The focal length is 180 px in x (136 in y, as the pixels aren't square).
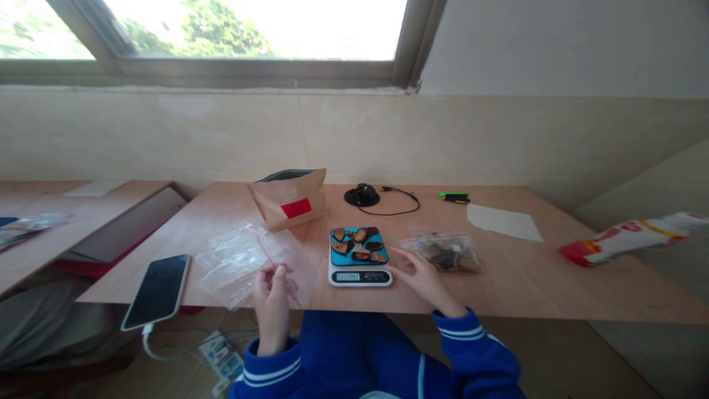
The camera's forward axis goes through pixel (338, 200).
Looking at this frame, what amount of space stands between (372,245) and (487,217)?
0.401 m

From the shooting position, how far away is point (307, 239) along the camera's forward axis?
0.482 meters

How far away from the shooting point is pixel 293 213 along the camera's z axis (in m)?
0.443

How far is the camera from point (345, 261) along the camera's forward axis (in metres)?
0.388

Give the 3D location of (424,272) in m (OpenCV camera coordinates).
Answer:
(0.152, 0.168, 0.311)

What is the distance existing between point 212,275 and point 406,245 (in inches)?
17.22

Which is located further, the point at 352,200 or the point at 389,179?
the point at 389,179

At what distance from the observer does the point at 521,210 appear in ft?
1.864

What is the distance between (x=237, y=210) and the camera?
56.6 cm

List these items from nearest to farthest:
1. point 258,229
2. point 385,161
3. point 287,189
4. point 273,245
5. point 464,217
point 287,189 < point 273,245 < point 258,229 < point 464,217 < point 385,161

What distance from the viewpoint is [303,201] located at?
42.3 cm

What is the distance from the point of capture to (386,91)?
17.59 inches

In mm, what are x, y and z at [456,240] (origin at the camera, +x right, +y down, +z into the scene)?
(292, 132, 437)

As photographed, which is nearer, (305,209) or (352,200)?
(305,209)

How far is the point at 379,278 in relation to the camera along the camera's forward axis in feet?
1.226

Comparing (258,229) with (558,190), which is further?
(558,190)

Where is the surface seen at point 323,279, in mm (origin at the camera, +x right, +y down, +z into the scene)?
(-33, 222, 376)

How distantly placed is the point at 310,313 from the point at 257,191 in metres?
0.360

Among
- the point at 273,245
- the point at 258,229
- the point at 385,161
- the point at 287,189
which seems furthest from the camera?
the point at 385,161

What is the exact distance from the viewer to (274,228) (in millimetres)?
471

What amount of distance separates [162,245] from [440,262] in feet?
2.222

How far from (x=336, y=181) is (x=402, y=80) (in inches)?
16.71

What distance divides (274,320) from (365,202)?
1.473ft
